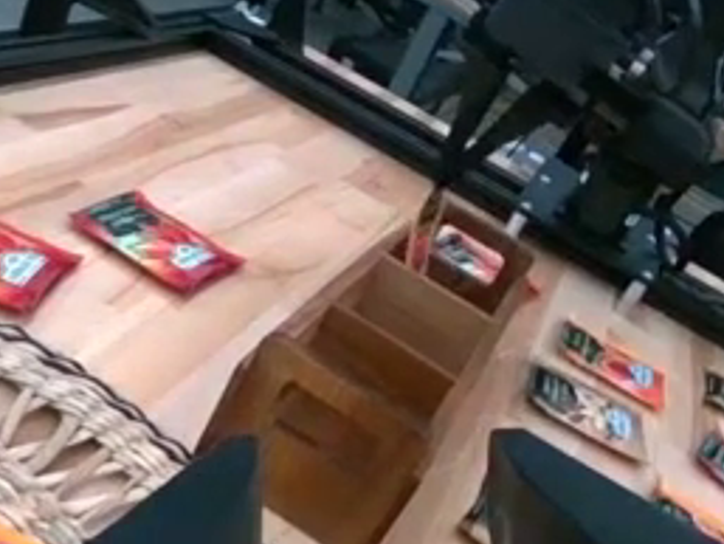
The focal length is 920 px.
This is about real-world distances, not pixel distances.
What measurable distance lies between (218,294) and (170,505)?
0.383 meters

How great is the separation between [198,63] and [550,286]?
33.8 centimetres

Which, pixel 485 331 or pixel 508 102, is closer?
pixel 485 331

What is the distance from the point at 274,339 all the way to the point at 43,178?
22.4 cm

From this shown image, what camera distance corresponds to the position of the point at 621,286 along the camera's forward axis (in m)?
0.742

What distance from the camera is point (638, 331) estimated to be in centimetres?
68.4

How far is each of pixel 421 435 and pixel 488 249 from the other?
0.240 meters

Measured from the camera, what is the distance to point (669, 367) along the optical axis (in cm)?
64.7

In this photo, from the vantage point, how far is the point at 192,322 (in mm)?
426

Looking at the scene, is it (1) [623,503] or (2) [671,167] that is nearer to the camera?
(1) [623,503]

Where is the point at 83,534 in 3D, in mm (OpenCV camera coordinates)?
(-89, 84, 283)

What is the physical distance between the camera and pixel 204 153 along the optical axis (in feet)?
1.993

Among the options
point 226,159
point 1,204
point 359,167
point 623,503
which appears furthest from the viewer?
point 359,167

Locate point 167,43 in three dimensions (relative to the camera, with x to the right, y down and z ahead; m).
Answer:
(-0.157, -0.183, 0.733)

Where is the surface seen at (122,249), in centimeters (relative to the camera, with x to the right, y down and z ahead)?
(-12.0, -1.1, 44.9)

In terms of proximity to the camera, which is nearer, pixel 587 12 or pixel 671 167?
pixel 587 12

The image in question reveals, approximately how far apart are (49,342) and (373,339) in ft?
0.448

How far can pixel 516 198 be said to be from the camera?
2.499 ft

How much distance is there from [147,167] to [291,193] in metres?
0.107

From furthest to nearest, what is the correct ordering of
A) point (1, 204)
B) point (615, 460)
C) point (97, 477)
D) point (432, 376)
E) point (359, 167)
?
point (359, 167) > point (615, 460) > point (1, 204) > point (432, 376) > point (97, 477)

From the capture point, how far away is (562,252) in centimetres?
75.0

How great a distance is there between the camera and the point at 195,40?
2.567ft

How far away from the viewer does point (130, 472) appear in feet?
1.039
